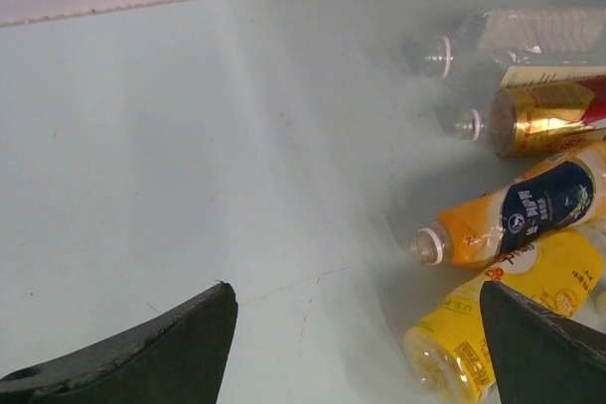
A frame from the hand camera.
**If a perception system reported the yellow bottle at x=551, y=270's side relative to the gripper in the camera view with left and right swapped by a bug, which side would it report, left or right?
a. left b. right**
a

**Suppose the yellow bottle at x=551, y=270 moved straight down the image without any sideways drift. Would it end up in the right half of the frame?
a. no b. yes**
b

